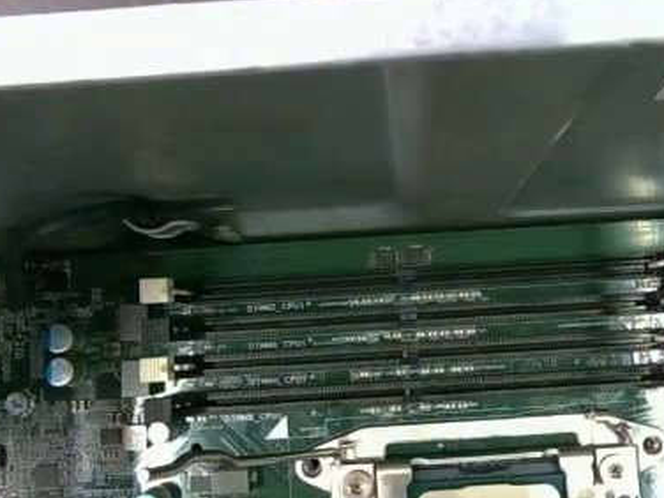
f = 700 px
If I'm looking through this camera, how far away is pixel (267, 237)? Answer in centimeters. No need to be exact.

20

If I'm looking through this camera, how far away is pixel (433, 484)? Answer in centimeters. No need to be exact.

18

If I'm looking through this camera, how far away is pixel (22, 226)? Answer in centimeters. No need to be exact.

18

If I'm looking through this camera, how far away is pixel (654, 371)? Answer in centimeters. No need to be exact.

18

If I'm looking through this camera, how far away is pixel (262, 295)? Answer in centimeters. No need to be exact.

20

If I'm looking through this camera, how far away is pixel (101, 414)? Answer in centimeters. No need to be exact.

20

